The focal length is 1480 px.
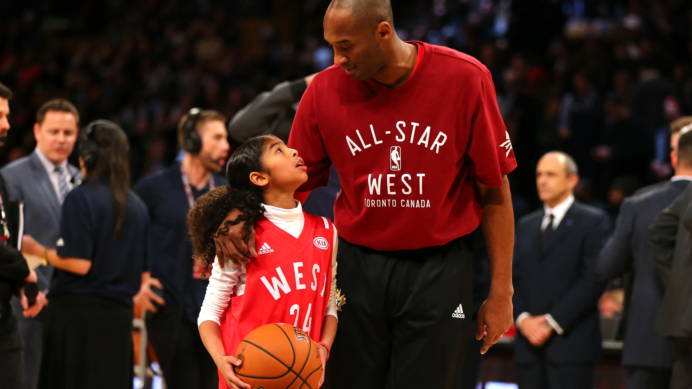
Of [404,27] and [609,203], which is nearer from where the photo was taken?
[609,203]

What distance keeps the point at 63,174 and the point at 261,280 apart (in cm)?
547

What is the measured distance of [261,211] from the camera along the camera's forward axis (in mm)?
5387

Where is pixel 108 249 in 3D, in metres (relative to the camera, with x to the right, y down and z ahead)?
(-1.44, 0.34, 8.96)

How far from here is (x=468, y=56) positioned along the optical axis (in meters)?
5.09

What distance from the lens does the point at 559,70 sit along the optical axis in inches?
849

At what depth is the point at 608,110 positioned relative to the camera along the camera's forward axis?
1941 centimetres

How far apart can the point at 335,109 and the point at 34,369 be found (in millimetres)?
5348

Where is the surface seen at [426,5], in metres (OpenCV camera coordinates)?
(1.56, -3.68, 28.69)

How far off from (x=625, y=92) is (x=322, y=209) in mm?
11225

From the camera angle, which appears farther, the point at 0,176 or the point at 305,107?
the point at 0,176

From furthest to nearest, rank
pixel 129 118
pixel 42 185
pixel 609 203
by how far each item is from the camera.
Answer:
1. pixel 129 118
2. pixel 609 203
3. pixel 42 185

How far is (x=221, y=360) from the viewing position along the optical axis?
16.1 ft

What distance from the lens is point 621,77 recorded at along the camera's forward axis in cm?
1944

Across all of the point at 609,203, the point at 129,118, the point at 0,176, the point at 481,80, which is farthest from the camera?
the point at 129,118

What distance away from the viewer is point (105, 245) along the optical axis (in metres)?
8.94

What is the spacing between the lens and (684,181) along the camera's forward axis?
32.1ft

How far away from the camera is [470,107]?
16.0 feet

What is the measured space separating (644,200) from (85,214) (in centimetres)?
384

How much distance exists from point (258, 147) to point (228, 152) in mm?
5929

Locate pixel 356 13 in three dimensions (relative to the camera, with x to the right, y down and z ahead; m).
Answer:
(0.03, -0.57, 4.66)

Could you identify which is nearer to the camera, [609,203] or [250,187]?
[250,187]

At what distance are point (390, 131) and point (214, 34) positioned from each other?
2491 cm
